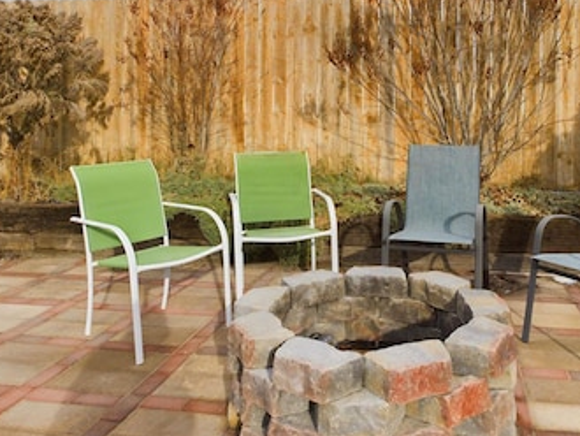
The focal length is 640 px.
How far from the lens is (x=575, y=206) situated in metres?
4.96

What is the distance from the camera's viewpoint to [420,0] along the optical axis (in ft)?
18.1

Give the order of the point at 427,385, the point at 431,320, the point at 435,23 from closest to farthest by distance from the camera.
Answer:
the point at 427,385
the point at 431,320
the point at 435,23

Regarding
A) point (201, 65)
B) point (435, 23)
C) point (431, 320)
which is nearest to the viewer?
point (431, 320)

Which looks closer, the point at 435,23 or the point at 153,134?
the point at 435,23

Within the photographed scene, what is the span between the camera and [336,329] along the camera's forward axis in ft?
9.60

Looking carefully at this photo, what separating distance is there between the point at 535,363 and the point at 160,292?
7.92 feet

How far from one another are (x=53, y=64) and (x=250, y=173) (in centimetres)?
305

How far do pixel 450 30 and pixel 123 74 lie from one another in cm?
348

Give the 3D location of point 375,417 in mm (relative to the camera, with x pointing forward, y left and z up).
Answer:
(1940, -256, -581)

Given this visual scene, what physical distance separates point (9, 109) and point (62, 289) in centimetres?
220

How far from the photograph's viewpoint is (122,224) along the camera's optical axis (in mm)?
3658

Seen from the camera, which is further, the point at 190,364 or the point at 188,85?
the point at 188,85

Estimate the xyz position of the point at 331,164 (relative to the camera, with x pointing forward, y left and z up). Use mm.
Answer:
(6287, -415, 539)

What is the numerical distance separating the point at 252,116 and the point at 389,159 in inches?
58.2

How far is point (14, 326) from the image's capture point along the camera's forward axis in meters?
3.77

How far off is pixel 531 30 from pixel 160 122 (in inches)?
152

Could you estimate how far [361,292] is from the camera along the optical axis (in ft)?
9.55

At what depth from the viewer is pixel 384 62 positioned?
5.95 meters

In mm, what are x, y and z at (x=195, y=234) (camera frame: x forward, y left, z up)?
(5321, 758, -122)

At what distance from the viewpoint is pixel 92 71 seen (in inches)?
268

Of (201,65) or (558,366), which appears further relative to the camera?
(201,65)

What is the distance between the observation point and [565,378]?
2814 mm
